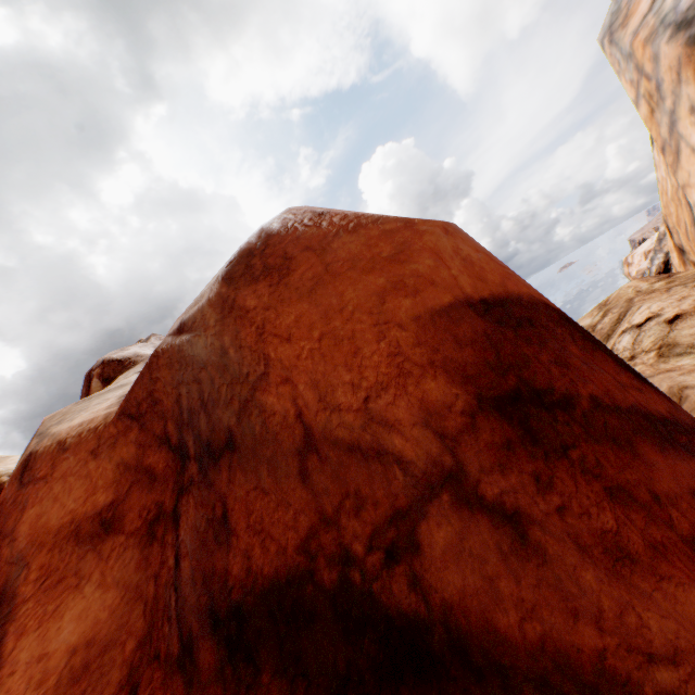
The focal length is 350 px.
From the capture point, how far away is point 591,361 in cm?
156

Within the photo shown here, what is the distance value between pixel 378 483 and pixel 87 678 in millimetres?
3378

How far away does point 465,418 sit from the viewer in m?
1.43

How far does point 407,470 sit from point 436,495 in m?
0.15

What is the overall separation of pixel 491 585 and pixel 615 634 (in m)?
0.35

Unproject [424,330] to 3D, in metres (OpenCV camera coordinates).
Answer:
(0.36, -0.08, 1.64)

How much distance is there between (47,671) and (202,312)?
11.2 feet

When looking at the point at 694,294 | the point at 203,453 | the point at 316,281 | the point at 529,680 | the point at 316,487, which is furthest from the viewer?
the point at 694,294

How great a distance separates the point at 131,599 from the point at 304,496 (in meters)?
2.55

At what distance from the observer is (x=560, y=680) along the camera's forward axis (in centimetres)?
108

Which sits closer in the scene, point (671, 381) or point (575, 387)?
point (575, 387)

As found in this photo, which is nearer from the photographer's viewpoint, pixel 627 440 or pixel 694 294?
pixel 627 440

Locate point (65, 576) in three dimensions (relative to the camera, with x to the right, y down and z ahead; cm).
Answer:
(-270, 219, 333)

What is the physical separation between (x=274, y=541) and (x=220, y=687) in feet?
2.78

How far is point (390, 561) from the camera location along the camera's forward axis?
4.97ft

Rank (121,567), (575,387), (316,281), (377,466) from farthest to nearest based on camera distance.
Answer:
(121,567) → (316,281) → (377,466) → (575,387)

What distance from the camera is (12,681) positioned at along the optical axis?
3.00 m

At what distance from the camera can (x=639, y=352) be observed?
36.5ft

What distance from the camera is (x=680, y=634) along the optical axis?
3.15ft

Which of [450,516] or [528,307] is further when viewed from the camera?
[528,307]

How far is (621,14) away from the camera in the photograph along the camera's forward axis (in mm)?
7703

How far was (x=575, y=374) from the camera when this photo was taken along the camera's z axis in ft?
4.90

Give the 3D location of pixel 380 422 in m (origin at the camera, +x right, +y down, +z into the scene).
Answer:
(0.16, 0.36, 1.65)
